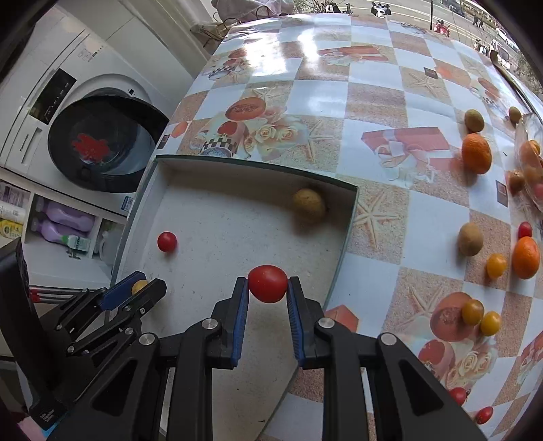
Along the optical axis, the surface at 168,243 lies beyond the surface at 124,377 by 5.6in.
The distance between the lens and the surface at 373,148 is 6.2in.
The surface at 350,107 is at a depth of 6.8in.
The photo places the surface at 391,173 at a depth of 5.8in.
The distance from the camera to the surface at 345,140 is 6.6in.
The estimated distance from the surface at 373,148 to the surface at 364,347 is 6.4in.
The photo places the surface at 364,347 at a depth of 2.6in.
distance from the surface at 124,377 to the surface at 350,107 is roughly 10.1in
